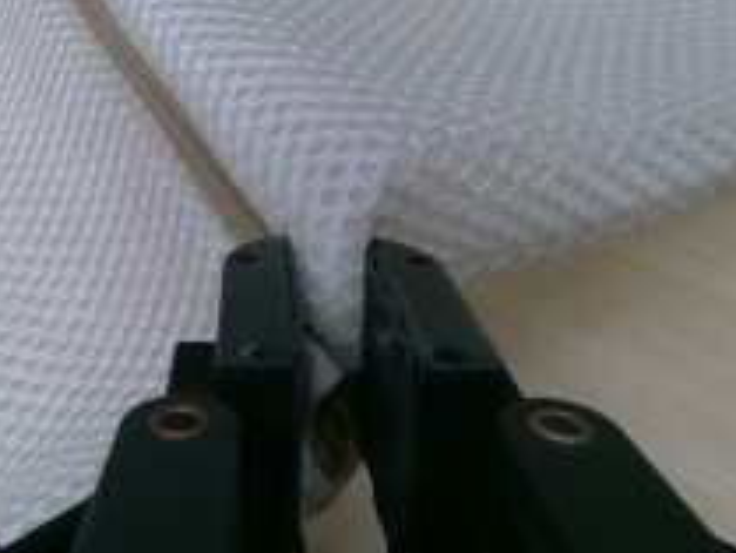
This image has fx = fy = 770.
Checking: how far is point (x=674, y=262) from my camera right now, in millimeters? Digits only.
163
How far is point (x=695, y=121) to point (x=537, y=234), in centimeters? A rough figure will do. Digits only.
4
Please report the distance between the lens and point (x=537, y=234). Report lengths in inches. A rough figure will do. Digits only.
5
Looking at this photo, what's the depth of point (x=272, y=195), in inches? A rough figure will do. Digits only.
4
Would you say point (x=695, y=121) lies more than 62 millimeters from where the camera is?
yes
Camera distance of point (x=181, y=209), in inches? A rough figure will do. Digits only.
6
